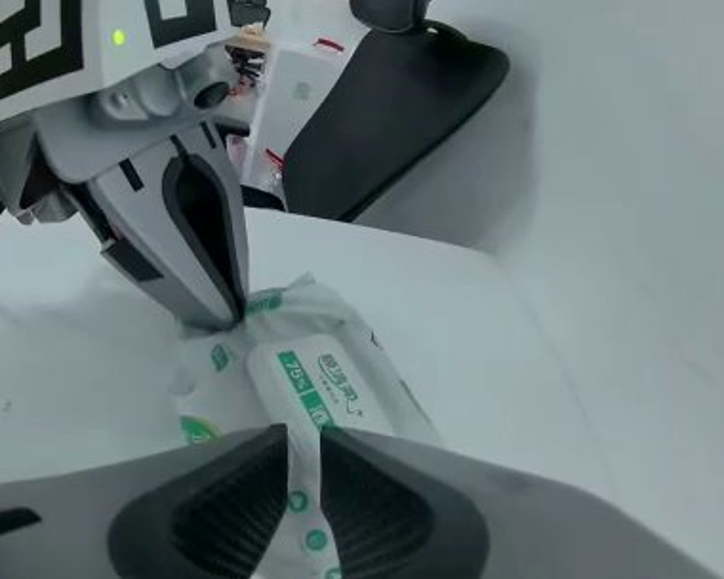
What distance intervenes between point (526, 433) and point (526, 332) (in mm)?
143

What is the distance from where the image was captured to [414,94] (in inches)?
16.74

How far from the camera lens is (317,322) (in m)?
0.170

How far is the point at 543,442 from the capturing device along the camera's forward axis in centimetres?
25.6

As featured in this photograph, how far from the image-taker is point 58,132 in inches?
2.25

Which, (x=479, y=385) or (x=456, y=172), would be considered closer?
(x=479, y=385)

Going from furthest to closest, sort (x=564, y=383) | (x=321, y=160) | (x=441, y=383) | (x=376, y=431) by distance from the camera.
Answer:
(x=321, y=160), (x=564, y=383), (x=441, y=383), (x=376, y=431)

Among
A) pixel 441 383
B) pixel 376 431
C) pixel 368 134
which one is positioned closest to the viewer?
pixel 376 431

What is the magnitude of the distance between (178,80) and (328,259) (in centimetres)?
19.7

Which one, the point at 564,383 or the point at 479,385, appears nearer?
the point at 479,385

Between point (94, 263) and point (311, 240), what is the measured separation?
192mm

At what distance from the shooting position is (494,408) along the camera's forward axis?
25.3 cm

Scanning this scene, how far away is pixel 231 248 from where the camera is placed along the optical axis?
0.489 feet

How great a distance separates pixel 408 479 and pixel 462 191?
53.6 cm

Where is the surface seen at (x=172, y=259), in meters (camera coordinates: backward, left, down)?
(-0.106, 0.081, -0.013)

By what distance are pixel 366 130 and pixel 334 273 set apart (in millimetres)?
378

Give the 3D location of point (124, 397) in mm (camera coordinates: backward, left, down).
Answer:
(-123, 132, 63)

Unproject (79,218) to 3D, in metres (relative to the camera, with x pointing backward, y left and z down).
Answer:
(-0.165, 0.231, -0.062)

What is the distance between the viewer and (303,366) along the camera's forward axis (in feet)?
0.480

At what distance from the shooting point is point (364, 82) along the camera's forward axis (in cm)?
55.6

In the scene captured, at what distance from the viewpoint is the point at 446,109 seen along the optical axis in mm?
364

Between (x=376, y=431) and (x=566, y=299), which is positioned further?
(x=566, y=299)

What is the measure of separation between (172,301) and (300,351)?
0.072 m
